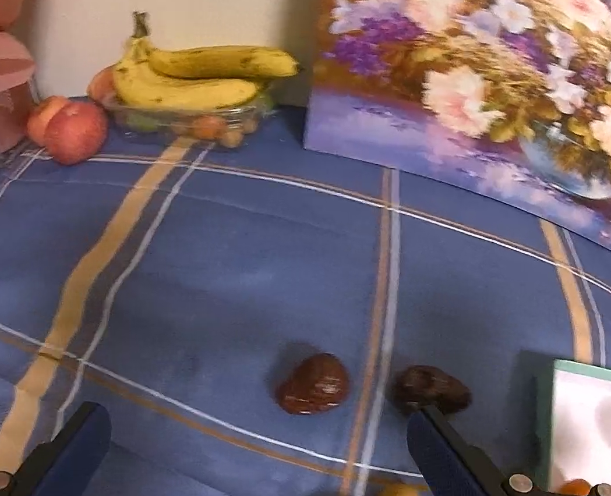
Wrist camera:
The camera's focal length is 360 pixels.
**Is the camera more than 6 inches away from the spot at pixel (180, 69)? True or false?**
true

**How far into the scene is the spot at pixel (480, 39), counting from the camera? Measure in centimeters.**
Roughly 27.2 centimeters.

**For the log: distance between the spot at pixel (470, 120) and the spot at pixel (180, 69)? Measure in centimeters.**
30.7 centimeters or so.

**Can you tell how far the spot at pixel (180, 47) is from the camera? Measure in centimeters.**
37.9 centimeters from the camera.

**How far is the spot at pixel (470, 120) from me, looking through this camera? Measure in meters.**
Its depth is about 0.322 meters.

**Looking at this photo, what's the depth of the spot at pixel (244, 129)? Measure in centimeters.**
About 37.2 centimeters from the camera.

